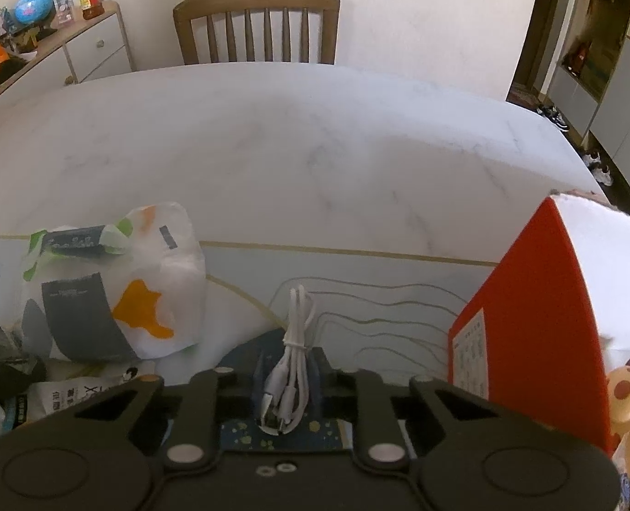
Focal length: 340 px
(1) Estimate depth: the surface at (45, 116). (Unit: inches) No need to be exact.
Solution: 13 inches.
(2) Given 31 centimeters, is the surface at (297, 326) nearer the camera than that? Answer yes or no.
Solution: Yes.
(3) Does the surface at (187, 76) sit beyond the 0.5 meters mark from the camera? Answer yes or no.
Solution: No.
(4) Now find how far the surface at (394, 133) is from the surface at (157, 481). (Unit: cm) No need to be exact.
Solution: 32 centimeters.
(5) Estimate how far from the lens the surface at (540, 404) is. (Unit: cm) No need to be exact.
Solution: 8 centimeters.
